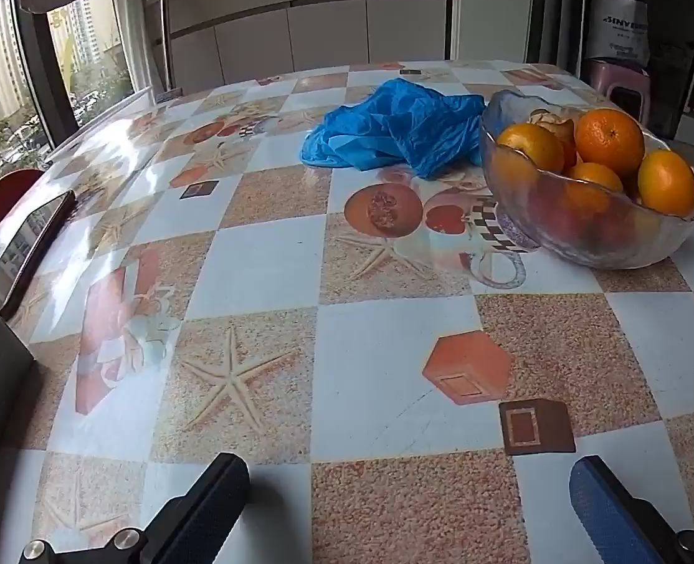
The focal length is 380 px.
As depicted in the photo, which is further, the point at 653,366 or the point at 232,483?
the point at 653,366

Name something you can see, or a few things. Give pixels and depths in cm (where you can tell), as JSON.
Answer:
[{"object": "clear glass bowl", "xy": [622, 246]}, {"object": "crumpled blue plastic bag", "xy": [398, 131], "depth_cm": 21.8}, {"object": "dark phone", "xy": [27, 252]}]

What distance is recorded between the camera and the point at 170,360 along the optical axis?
0.489ft

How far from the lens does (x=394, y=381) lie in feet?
0.42

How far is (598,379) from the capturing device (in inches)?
4.57

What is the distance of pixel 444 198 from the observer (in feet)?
0.68

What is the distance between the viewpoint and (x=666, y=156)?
0.14 metres

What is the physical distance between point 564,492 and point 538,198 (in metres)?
0.11

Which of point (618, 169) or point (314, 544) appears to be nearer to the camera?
point (314, 544)

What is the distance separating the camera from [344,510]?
0.10 metres

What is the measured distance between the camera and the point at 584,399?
11.2 centimetres

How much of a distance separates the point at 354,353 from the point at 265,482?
0.06 meters

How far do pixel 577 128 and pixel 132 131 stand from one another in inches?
19.72

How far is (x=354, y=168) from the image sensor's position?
0.24m

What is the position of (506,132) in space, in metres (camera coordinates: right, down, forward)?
(0.069, -0.071, 0.156)

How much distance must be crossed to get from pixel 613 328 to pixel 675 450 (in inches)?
2.30

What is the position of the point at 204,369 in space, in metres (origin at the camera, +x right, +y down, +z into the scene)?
(-0.058, 0.032, 0.143)

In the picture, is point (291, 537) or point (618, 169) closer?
point (291, 537)
